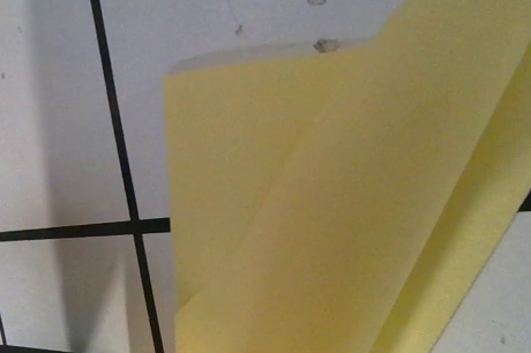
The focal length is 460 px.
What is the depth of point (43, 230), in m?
0.160
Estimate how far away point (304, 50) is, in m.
0.089
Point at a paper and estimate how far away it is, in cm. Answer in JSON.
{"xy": [319, 211], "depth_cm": 8.8}
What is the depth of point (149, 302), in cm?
13.1
